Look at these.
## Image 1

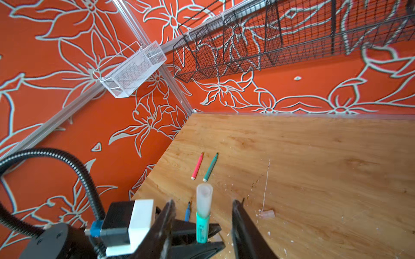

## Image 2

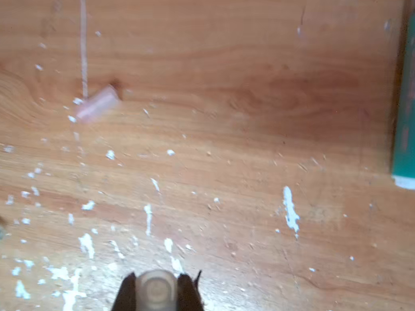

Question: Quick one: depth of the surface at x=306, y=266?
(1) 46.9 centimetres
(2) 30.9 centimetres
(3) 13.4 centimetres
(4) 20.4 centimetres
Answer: 4

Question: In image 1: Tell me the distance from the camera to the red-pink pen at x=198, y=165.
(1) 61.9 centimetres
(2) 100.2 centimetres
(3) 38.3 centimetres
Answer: 1

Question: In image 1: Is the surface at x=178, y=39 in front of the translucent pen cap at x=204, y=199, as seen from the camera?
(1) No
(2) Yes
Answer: 1

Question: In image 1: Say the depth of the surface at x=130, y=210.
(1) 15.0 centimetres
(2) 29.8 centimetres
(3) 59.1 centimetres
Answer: 1

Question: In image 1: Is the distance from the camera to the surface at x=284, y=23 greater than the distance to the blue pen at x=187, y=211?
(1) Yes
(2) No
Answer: 2

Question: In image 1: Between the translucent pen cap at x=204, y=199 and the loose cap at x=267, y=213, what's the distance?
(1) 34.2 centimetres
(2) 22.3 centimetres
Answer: 1

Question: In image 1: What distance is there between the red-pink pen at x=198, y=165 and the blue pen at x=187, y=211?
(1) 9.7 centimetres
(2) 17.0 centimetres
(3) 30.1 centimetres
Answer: 2

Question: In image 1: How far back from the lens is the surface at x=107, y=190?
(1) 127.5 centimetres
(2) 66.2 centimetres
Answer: 2

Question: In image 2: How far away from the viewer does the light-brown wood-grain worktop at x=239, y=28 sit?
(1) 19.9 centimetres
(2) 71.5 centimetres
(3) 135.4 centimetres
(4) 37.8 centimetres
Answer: 1

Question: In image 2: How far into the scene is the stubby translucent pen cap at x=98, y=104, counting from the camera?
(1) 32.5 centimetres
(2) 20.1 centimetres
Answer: 2

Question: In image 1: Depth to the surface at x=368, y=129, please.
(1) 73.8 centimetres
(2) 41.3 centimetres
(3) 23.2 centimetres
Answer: 2

